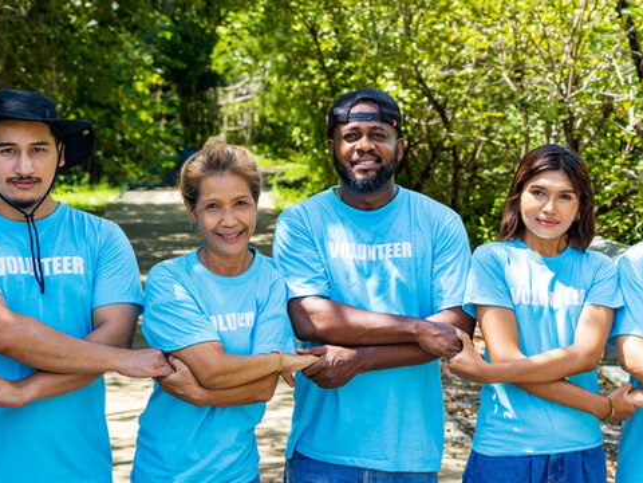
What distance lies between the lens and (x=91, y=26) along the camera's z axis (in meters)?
10.6

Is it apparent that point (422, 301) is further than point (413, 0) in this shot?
No

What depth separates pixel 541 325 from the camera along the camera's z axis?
3.35 m

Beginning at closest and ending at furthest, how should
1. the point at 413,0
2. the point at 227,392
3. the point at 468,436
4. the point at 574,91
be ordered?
1. the point at 227,392
2. the point at 468,436
3. the point at 574,91
4. the point at 413,0

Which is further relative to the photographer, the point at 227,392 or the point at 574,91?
the point at 574,91

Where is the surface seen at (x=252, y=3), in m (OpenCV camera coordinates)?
(-0.87, -3.00, 12.46)

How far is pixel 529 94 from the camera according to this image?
8.21 m

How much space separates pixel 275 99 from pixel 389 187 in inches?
654

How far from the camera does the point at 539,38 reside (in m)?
8.45

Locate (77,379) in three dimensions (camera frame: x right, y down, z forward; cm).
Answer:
(-77, 43, 307)

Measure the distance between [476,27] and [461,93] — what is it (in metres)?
0.90

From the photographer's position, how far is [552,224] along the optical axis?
3.40 m

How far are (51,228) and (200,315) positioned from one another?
1.85 feet

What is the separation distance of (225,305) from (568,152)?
1291 mm

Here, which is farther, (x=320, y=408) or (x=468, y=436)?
(x=468, y=436)

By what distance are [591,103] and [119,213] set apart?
13504 millimetres

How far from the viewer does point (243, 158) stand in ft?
10.7

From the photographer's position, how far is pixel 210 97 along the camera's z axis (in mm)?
30848

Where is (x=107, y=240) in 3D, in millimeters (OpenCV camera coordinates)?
(-707, -2, 3248)

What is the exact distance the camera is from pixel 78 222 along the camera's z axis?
10.7 ft

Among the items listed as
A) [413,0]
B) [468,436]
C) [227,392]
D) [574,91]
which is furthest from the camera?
[413,0]

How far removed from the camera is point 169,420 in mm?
3139

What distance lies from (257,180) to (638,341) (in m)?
1.35
